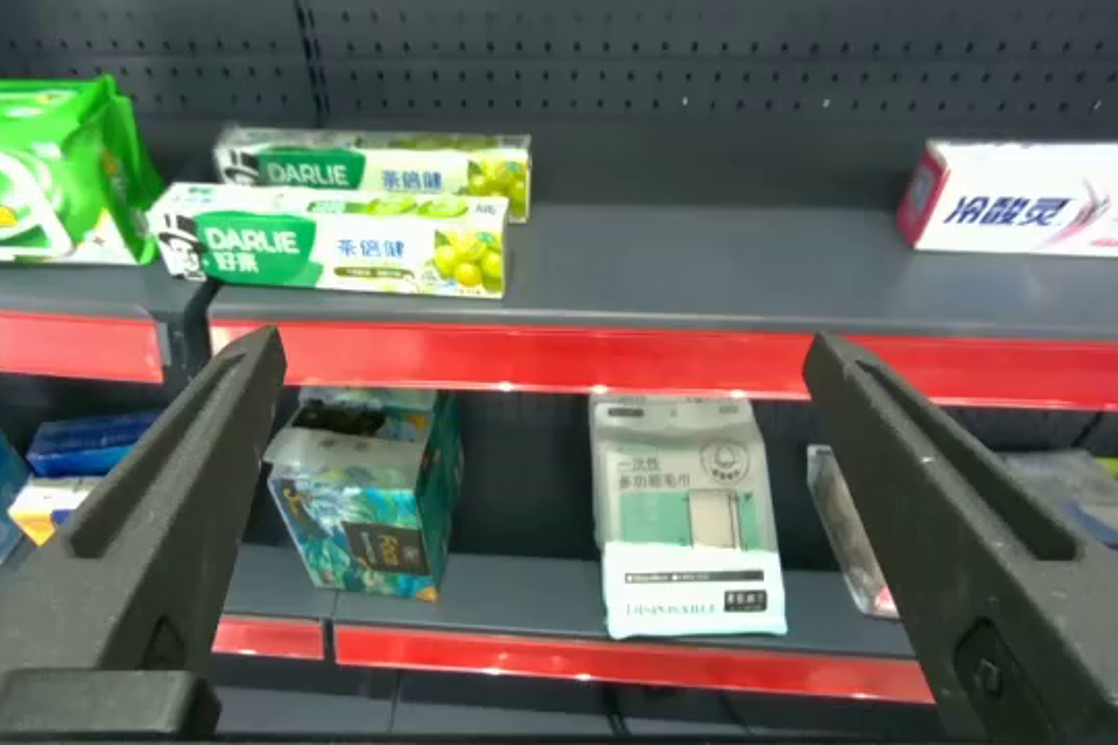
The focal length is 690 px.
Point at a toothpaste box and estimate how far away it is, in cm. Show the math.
Position in the image: (1007, 197)
Endpoints: (1028, 252), (1030, 144)
Size in the image = sqrt((1030 - 1028)**2 + (252 - 144)**2) = 108 px
Physical size ~ 6.6 cm
Distance = focal length * physical size / size in the image = 690 * 6.6 / 108 = 42.2 cm
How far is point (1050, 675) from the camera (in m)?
0.072
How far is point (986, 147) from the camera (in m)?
0.422
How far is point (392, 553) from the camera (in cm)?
67.6
